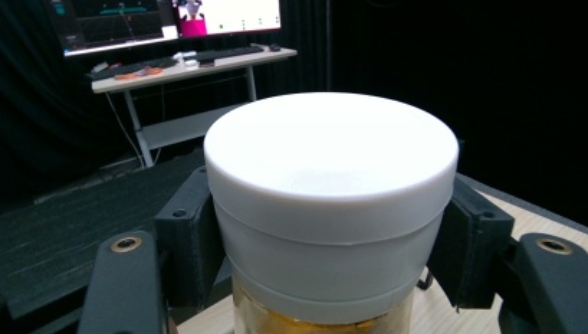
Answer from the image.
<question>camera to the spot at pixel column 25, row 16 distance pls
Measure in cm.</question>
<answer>That's 155.7 centimeters.</answer>
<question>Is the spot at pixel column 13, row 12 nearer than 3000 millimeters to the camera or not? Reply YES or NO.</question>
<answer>YES.</answer>
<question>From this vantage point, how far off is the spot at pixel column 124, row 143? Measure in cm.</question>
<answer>Roughly 195.5 centimeters.</answer>
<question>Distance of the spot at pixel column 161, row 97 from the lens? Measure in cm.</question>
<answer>Estimated at 173.3 centimeters.</answer>
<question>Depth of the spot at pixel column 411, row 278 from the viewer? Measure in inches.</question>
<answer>That's 2.9 inches.</answer>
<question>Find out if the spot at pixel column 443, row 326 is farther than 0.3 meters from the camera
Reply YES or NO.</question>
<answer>YES.</answer>
